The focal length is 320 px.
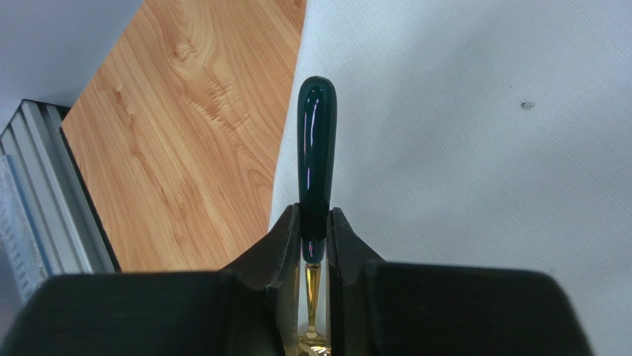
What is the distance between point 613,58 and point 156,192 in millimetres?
285

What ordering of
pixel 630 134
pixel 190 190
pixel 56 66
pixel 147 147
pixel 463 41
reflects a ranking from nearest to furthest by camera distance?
pixel 630 134
pixel 463 41
pixel 190 190
pixel 147 147
pixel 56 66

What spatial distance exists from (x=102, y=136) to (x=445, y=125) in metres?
0.288

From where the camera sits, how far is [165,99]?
0.252m

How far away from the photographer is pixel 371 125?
0.576 ft

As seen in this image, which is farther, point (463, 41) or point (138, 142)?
point (138, 142)

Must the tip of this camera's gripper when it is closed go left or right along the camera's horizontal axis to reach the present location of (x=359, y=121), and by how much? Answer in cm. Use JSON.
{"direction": "right", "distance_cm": 2.7}

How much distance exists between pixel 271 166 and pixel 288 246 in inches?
4.62

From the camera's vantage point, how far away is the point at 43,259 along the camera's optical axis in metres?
0.328

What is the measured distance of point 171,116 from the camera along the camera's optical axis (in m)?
0.248

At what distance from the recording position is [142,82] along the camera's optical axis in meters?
0.264

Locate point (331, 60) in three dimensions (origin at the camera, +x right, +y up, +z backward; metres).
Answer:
(0.012, 0.067, -0.185)

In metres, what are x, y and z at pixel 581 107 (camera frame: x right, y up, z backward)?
(0.114, 0.029, -0.134)

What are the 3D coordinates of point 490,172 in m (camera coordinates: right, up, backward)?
(0.084, 0.002, -0.149)

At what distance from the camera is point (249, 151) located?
0.706 feet

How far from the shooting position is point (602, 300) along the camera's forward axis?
0.131 m

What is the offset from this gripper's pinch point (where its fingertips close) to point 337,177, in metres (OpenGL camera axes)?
(0.016, 0.017, -0.035)

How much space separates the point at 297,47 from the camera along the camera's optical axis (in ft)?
0.651

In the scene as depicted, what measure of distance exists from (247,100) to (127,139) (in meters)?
0.129

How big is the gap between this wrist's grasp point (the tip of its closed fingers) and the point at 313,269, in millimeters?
27

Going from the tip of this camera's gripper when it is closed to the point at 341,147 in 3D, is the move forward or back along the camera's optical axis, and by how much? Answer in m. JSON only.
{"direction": "forward", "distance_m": 0.034}

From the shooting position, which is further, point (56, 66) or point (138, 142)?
point (56, 66)

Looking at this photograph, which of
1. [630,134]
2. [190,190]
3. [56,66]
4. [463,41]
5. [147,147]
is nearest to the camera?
[630,134]

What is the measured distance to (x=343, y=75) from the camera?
0.182 m

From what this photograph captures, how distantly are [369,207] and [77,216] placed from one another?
11.63 inches

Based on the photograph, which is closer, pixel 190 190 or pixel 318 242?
pixel 318 242
